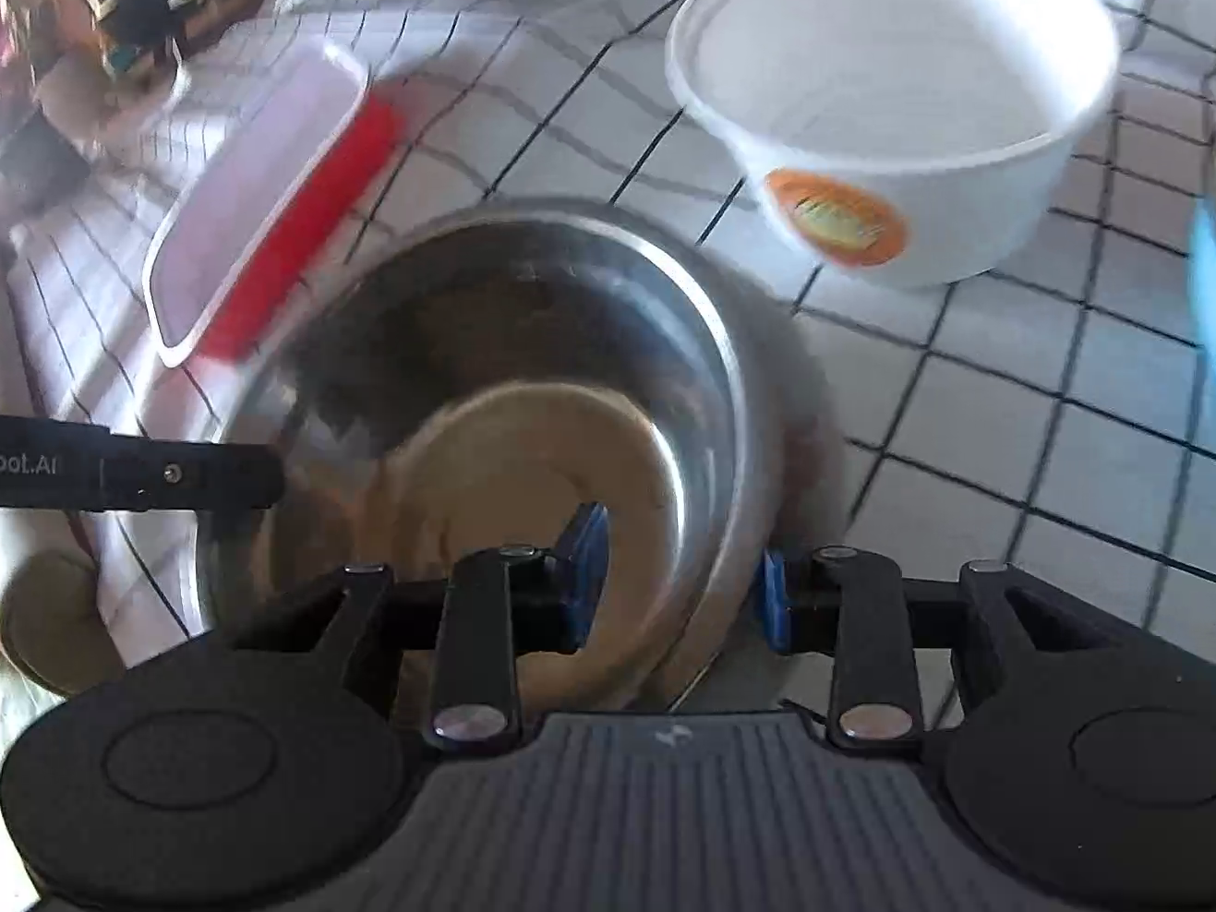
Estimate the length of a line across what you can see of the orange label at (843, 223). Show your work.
True span ≈ 4.5 cm
Opposite edges: (774, 197), (905, 247)
Apparent span = √((905 - 774)² + (247 - 197)²) = 140 px
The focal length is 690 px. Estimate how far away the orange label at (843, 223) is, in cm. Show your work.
Depth = focal length · true span / apparent span = 690 · 4.5 / 140 = 22.2 cm
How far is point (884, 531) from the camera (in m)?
0.183
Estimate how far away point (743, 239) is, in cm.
26.2
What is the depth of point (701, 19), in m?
0.230
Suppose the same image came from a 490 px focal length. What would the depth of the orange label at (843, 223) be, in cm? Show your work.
Depth = focal length · true span / apparent span = 490 · 4.5 / 140 = 15.8 cm
